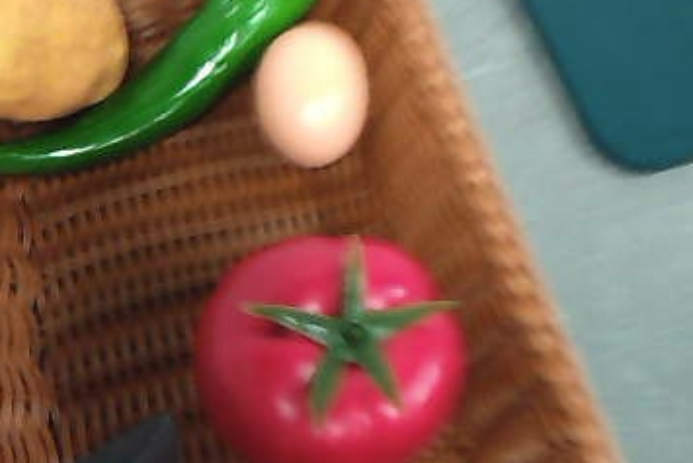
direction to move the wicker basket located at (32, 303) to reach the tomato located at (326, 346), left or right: right
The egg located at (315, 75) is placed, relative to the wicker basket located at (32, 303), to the right in this shot.
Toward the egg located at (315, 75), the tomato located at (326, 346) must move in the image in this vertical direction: up.
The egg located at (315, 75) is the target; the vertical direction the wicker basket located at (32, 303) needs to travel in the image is up.
